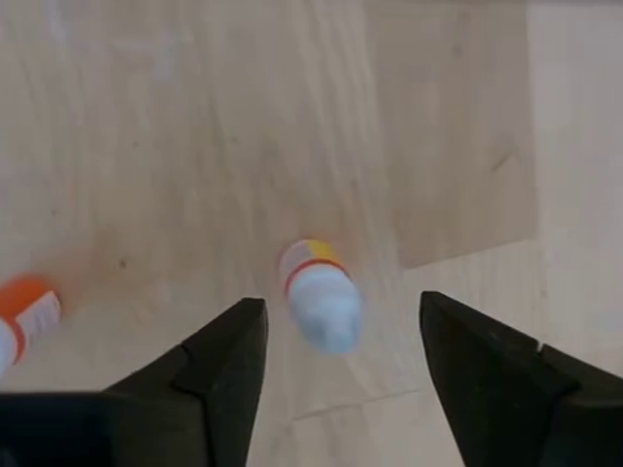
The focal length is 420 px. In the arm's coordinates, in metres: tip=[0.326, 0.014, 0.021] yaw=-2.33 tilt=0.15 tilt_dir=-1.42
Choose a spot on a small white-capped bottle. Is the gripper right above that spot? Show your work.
Small white-capped bottle: at (322, 301)
Where the gripper would land: (343, 306)
Error right in the image: about -0.008 m
Error up in the image: about 0.007 m
Image right, in the arm's axes = (cos(yaw), sin(yaw)) = (cos(-2.33), sin(-2.33)) = (-0.688, -0.725)
Image up, in the arm's axes = (-sin(yaw), cos(yaw)) = (0.725, -0.688)
Move = error right * image right + error up * image up = -0.008 * (-0.688, -0.725) + 0.007 * (0.725, -0.688) = (0.011, 0.001) m
Goal = tip + move = (0.326, 0.014) + (0.011, 0.001) = (0.337, 0.015) m
Length of the move = sqrt(0.011^2 + 0.001^2) = 0.011 m
Lined up (within 0.02 m)? 0.011 < 0.02, so yes
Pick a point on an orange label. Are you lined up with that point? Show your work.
Orange label: at (13, 300)
Where the gripper would land: (343, 306)
Error right in the image: about -0.088 m
Error up in the image: about 0.000 m
Image right, in the arm's axes = (cos(yaw), sin(yaw)) = (cos(-2.33), sin(-2.33)) = (-0.688, -0.725)
Image up, in the arm's axes = (-sin(yaw), cos(yaw)) = (0.725, -0.688)
Move = error right * image right + error up * image up = -0.088 * (-0.688, -0.725) + 0.000 * (0.725, -0.688) = (0.061, 0.064) m
Goal = tip + move = (0.326, 0.014) + (0.061, 0.064) = (0.387, 0.078) m
Length of the move = sqrt(0.061^2 + 0.064^2) = 0.088 m
Lined up (within 0.02 m)? 0.088 >= 0.02, so no
